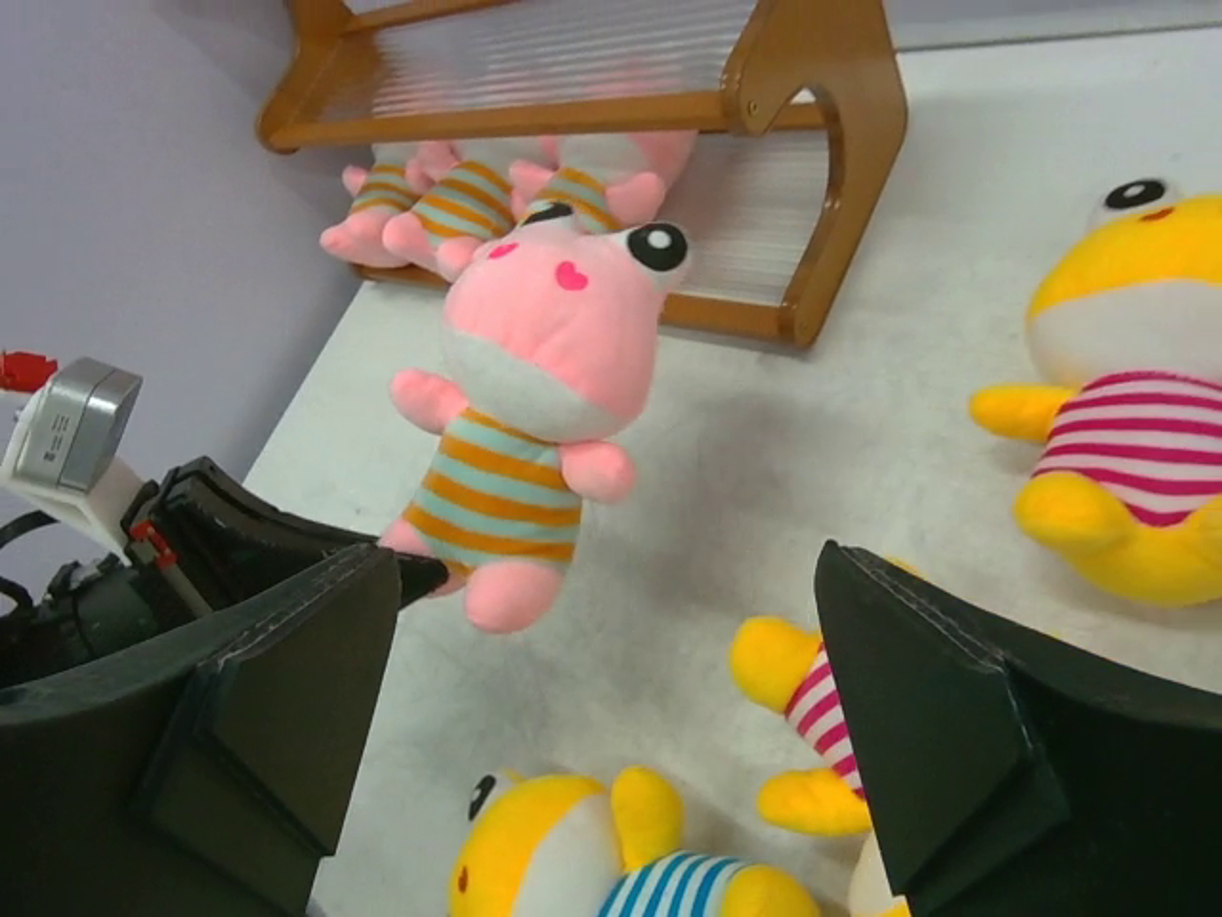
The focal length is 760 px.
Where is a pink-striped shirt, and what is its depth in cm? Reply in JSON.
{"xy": [1138, 430], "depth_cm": 29.5}
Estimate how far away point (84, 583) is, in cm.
30.5
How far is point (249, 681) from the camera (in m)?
0.09
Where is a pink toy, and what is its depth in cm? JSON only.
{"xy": [548, 329], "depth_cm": 31.5}
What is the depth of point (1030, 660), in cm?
8.6
